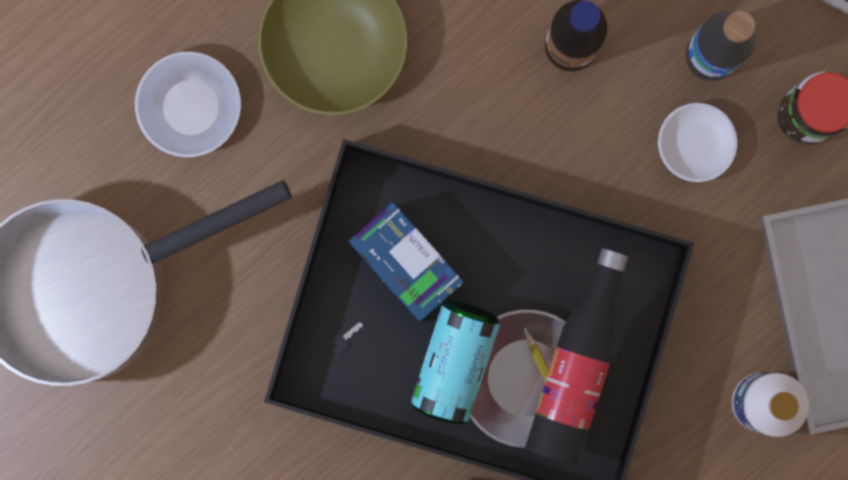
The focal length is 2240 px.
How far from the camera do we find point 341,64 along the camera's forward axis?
252.4 centimetres

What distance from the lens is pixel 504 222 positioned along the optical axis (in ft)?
8.257

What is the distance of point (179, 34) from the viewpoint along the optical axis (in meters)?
2.530

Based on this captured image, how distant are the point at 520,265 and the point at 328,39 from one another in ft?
1.095

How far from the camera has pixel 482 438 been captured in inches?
98.64

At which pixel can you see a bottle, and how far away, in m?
[721, 45], 2.355 m

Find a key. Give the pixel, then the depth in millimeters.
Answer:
(342, 339), 2508 millimeters

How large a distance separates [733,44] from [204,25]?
0.605 m

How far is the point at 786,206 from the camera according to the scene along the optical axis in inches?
99.21

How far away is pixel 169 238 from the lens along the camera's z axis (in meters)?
2.401

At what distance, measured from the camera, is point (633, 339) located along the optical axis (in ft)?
8.236

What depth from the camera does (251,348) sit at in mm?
2514

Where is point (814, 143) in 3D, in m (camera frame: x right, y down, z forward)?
(0.435, -0.108, 2.499)

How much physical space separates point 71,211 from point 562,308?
0.561 m

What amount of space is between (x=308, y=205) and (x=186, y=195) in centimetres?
13.8

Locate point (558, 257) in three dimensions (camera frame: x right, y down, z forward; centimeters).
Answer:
(15.1, 2.0, 251.5)
